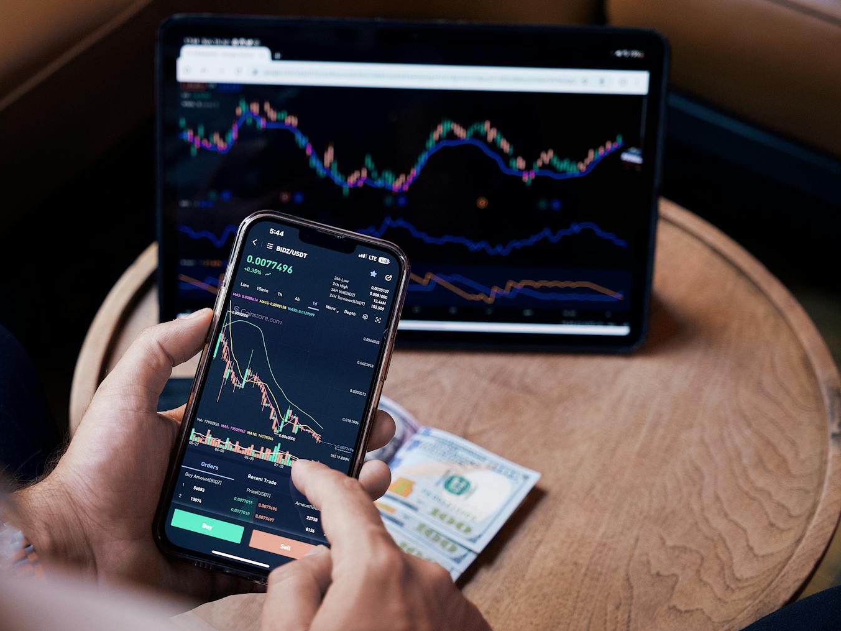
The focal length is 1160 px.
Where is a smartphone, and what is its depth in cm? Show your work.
Location: (279, 391)
Edge pixels: (214, 567), (342, 230)
Size in pixels = √((342 − 214)² + (567 − 230)²) = 360 px
Real size ≈ 15.9 cm
Distance from the camera = focal length × real size / size in pixels = 1160 × 15.9 / 360 = 51.2 cm
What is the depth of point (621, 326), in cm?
62.7
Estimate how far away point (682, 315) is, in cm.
65.3
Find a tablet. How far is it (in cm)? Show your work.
Location: (423, 163)
Edge pixels: (161, 115), (654, 203)
Size in pixels = √((654 − 161)² + (203 − 115)²) = 501 px
Real size ≈ 26.1 cm
Distance from the camera = focal length × real size / size in pixels = 1160 × 26.1 / 501 = 60.4 cm
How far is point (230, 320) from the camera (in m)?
0.52
